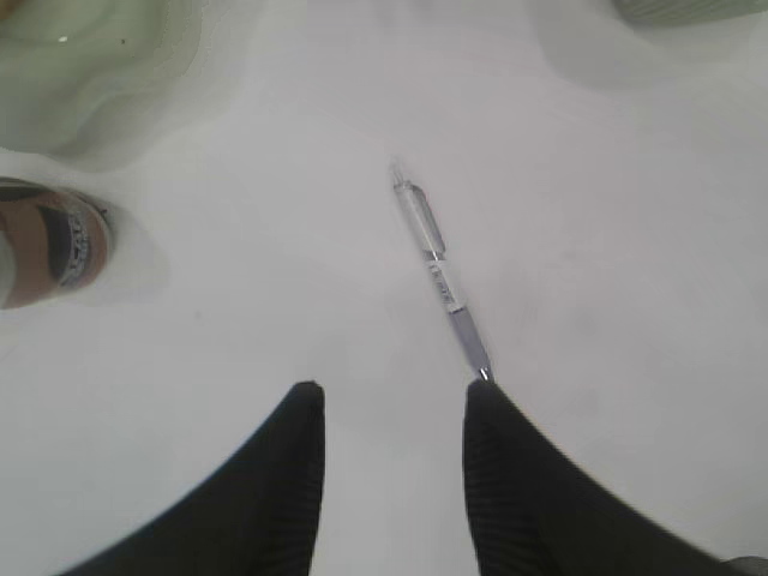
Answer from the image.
[INFO] gripper lateral delta to the bottle at column 54, row 231: left: 14.1 cm
[INFO] the bottle at column 54, row 231 depth estimate: 24.9 cm
